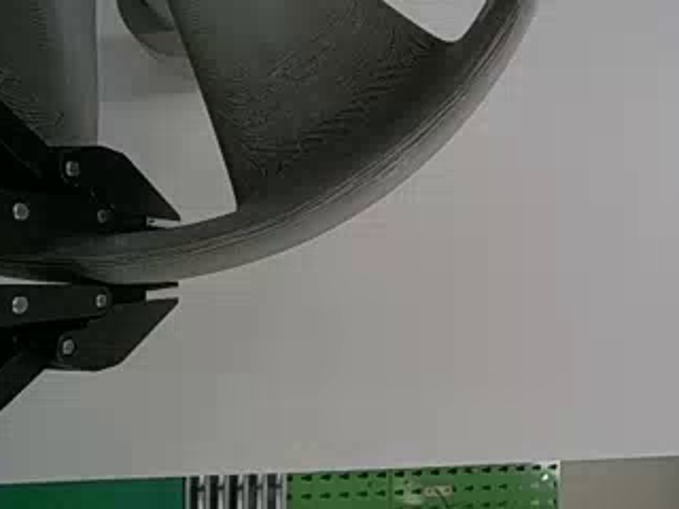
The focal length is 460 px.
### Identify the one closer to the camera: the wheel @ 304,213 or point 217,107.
the wheel @ 304,213

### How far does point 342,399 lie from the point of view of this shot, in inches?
12.7 in

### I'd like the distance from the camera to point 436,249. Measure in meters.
0.329 m

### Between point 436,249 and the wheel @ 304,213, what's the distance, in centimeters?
22.4 cm

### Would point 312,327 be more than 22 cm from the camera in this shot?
yes

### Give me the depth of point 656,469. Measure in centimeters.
133.7 cm

